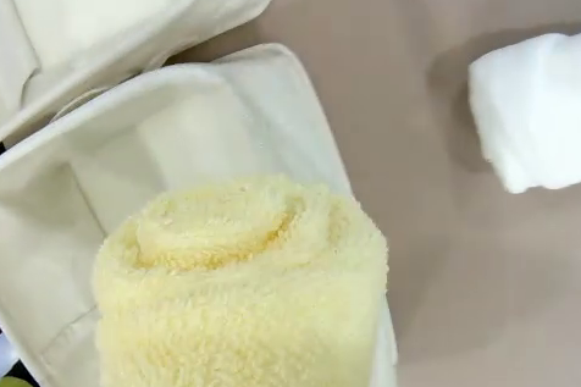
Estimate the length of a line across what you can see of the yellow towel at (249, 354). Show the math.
True size ~ 6.3 cm
Endpoints: (100, 354), (372, 354)
Apparent size = 372 - 100 = 272 px
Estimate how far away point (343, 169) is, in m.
0.292
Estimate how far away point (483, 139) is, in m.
0.225
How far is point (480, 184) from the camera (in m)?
0.271
